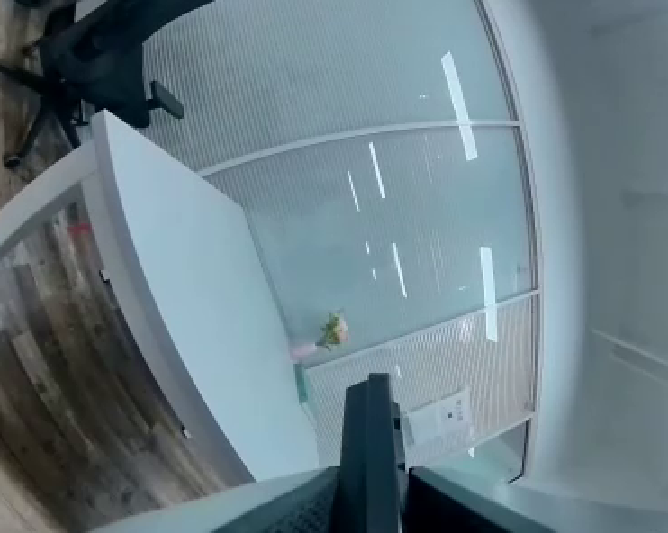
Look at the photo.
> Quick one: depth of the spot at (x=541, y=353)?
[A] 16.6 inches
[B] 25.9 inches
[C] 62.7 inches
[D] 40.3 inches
[C] 62.7 inches
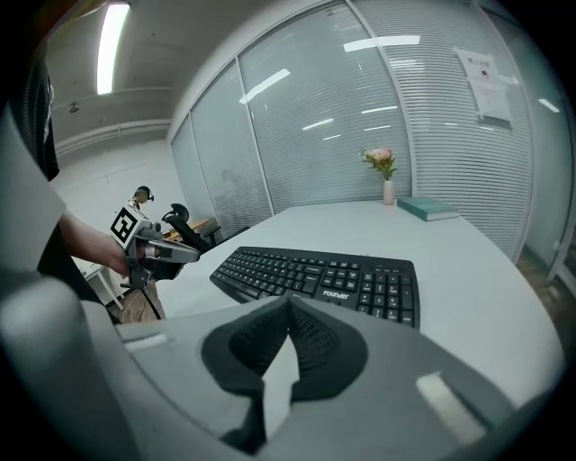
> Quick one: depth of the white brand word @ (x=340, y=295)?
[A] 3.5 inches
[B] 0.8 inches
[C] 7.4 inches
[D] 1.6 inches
[C] 7.4 inches
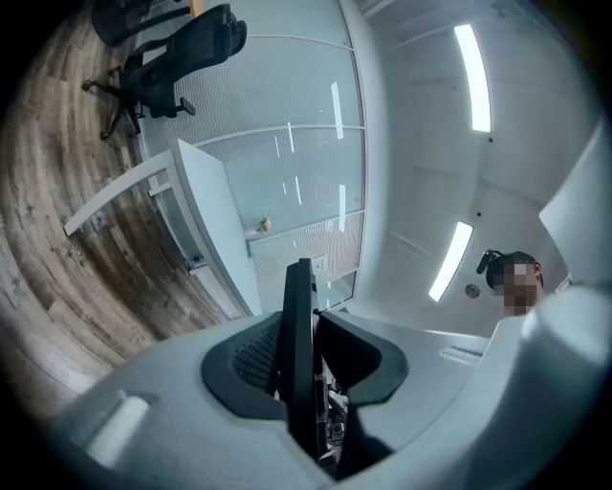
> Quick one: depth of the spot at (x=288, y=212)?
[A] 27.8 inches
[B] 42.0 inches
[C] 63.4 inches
[C] 63.4 inches
